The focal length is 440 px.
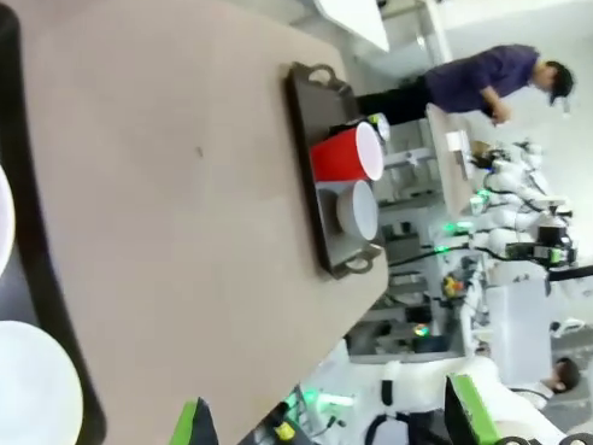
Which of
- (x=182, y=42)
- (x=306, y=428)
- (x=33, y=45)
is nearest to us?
(x=33, y=45)

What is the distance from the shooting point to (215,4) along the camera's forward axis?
0.590 metres

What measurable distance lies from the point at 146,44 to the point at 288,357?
0.472m

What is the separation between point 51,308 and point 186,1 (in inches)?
17.17

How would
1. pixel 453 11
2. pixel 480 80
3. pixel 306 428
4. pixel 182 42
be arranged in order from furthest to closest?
1. pixel 453 11
2. pixel 480 80
3. pixel 306 428
4. pixel 182 42

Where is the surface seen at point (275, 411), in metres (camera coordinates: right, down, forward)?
(-0.038, 0.341, 0.739)

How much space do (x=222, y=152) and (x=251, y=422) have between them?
0.357 metres

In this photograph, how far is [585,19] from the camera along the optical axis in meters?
3.301

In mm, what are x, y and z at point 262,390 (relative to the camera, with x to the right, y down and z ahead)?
(-46, 224, 554)

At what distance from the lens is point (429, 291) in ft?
8.294

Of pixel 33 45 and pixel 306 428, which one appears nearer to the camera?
pixel 33 45

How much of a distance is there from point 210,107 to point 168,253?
0.211m

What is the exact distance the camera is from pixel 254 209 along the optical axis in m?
0.615

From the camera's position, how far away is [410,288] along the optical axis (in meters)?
2.587

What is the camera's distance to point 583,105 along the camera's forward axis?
347.2 centimetres

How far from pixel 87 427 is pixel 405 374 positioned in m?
0.683

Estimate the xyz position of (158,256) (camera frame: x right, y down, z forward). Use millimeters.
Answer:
(-148, 36, 452)

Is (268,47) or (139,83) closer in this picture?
(139,83)

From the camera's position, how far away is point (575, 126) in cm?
352.2

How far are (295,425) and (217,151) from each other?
0.532 metres

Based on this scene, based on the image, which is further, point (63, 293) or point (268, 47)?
point (268, 47)

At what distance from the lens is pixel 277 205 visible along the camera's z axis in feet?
2.180

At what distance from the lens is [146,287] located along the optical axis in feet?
1.418
